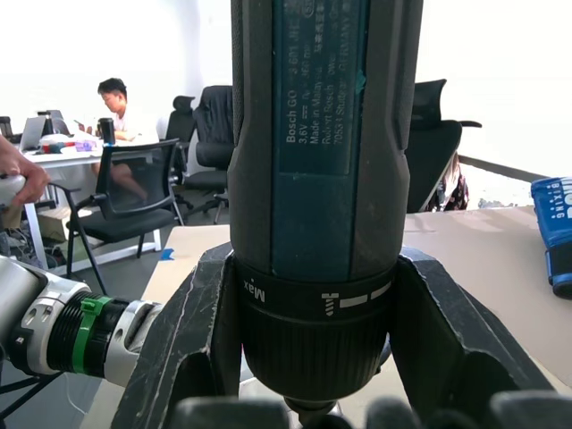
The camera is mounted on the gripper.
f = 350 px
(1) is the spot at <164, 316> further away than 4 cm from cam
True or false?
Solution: True
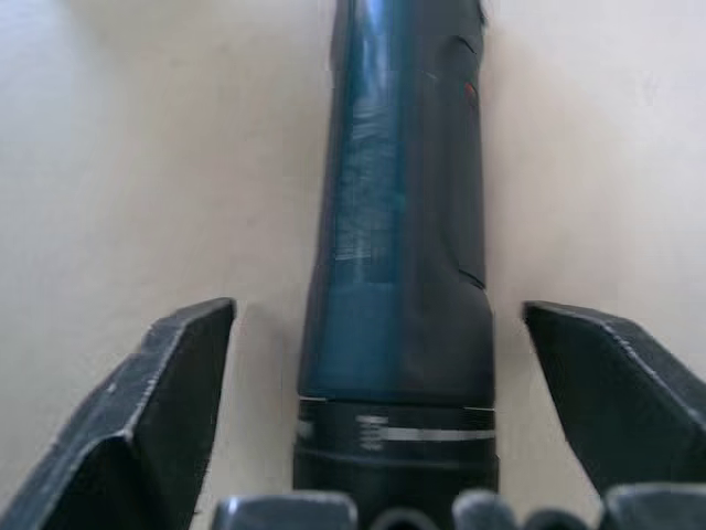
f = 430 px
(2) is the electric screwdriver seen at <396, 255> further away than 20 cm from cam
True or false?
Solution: False
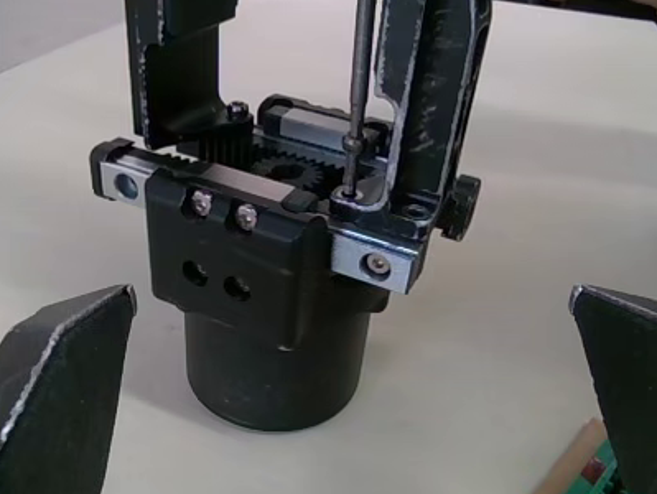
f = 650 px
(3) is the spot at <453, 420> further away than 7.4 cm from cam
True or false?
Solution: True
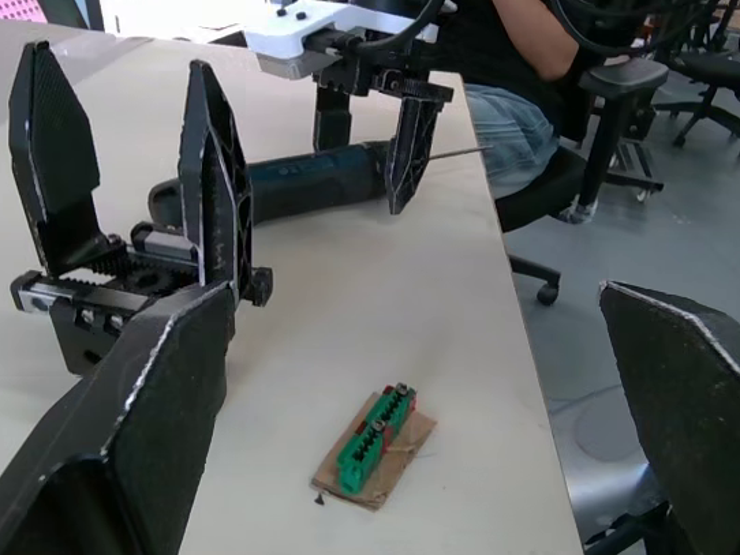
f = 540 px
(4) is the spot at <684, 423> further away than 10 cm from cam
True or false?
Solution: False
